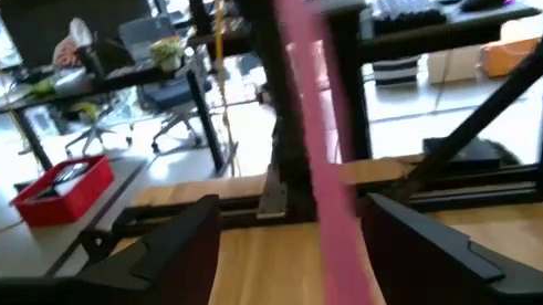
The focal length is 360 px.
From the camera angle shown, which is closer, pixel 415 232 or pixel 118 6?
pixel 415 232

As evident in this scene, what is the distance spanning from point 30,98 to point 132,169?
888mm

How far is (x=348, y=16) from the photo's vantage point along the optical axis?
81.8 centimetres

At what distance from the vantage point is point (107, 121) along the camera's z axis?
334.2 cm

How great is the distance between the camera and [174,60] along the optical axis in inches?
71.35

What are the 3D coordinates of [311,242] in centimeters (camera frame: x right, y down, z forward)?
(6.1, 14.1, 56.4)

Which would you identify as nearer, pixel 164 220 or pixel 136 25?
pixel 164 220

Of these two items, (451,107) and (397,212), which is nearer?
(397,212)

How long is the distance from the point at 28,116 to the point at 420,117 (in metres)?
2.848

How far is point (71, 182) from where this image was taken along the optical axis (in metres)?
2.421

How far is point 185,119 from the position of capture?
10.018 ft

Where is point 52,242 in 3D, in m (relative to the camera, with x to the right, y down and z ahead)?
(-1.375, 0.565, 2.157)

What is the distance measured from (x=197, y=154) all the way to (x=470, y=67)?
7.326ft

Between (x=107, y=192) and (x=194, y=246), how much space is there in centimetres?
273.5

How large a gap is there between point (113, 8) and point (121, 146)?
1240 millimetres

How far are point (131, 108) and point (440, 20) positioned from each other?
2986 mm

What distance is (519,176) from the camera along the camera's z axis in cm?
57.3

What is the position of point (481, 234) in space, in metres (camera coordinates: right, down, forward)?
(0.291, 0.115, 0.509)

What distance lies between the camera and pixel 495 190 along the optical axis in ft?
1.850

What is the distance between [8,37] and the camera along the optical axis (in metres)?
3.196

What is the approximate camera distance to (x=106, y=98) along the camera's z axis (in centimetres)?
323.4

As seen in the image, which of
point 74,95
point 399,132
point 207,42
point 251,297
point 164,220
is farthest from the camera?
point 399,132

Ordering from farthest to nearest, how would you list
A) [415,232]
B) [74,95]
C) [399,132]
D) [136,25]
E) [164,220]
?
[136,25], [399,132], [74,95], [164,220], [415,232]
